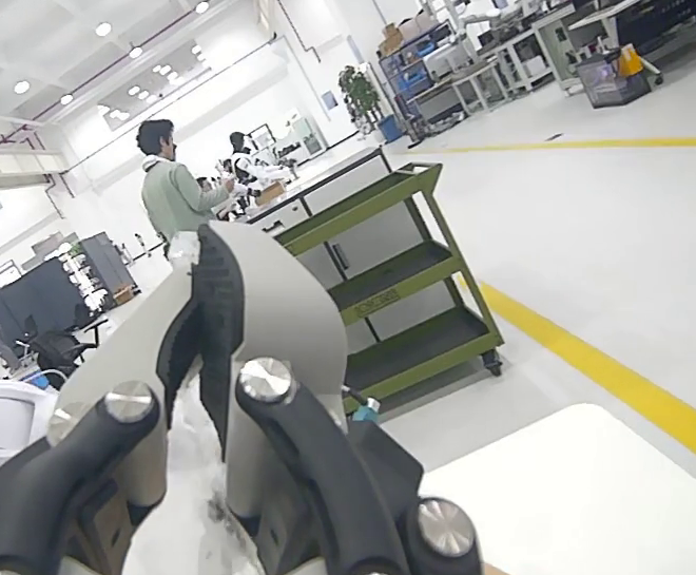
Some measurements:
* **real distance point (368, 199) to the green cart near (402, 276) (m):** 0.3
* **Distance (point (614, 191), point (545, 88)) (m):** 3.5
* **nearer the camera, the green cart near (402, 276) or point (545, 88):** green cart near (402, 276)
* **point (627, 94) minus point (614, 191) depth (m):** 1.2
* **camera range to point (612, 481) (m):** 0.6
